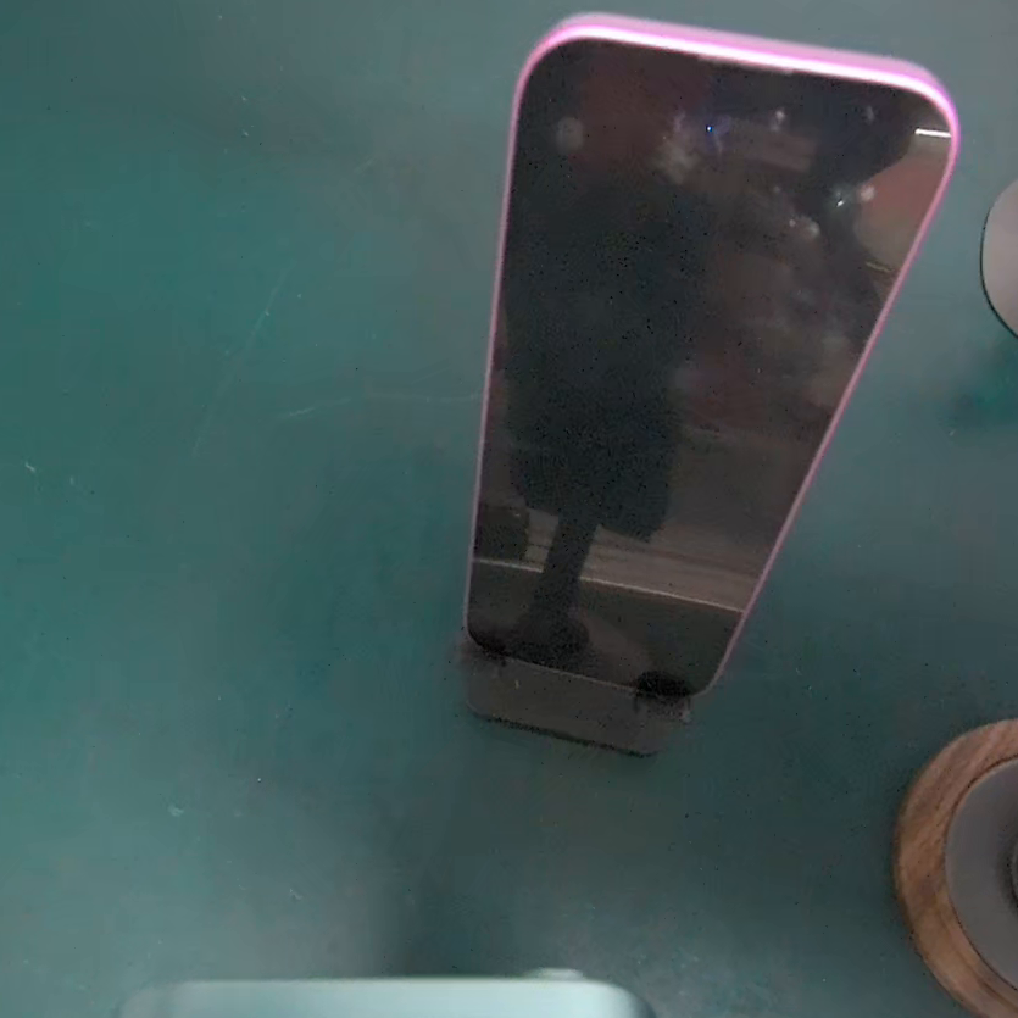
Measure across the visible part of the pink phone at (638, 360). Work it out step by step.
Real size: about 7.0 cm
Endpoints: (492, 337), (848, 394)
Size in pixels = sqrt((848 - 492)^2 + (394 - 337)^2) = 361 px
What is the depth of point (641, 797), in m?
0.27
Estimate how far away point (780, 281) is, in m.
0.15
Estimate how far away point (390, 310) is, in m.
0.33
